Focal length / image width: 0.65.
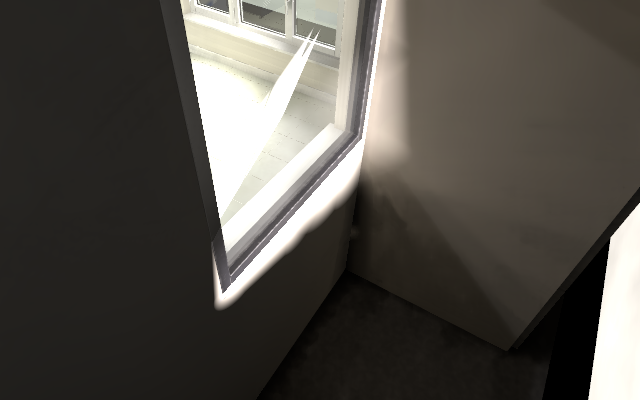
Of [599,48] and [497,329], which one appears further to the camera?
[497,329]

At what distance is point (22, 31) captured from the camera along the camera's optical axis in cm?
57.7

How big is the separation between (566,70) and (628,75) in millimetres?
179

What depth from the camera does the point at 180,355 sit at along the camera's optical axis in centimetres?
133.9

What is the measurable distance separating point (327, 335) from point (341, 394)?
0.35m

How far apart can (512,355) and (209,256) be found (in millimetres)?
2096

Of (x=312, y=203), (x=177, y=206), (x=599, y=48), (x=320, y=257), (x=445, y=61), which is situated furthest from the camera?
(x=320, y=257)

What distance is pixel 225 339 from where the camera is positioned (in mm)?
1598

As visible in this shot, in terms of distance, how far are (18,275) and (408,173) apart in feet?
5.56

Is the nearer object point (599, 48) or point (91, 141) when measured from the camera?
point (91, 141)

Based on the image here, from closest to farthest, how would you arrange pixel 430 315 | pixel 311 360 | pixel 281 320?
pixel 281 320 < pixel 311 360 < pixel 430 315

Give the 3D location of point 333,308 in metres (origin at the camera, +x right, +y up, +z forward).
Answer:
(0.086, -0.689, 2.696)

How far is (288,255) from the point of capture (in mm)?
1827

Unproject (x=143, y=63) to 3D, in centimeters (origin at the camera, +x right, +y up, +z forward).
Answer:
(-32.1, 24.8, 77.1)

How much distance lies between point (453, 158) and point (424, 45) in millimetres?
522

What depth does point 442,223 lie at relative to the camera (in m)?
2.18

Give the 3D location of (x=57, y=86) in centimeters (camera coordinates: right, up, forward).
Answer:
(-40.2, 17.4, 65.0)

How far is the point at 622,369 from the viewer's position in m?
2.23

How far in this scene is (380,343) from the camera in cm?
254.6

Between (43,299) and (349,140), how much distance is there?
4.692 ft

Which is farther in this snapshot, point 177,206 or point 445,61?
point 445,61

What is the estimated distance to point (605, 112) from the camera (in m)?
1.47

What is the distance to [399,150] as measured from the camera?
204.2 cm
